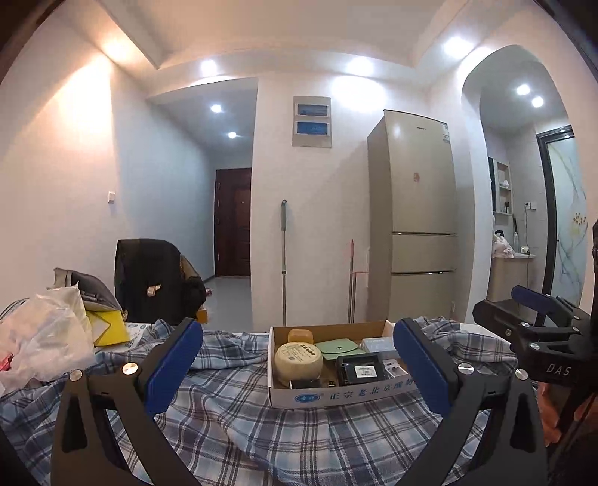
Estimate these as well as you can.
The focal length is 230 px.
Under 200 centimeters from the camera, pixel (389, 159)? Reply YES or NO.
YES

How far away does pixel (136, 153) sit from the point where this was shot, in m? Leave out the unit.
1.723

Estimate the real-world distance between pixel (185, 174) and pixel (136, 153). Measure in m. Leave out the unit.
1.263

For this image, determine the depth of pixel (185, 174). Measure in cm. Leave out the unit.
297.3

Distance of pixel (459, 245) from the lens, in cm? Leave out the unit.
154.1

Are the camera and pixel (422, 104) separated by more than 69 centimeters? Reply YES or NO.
YES

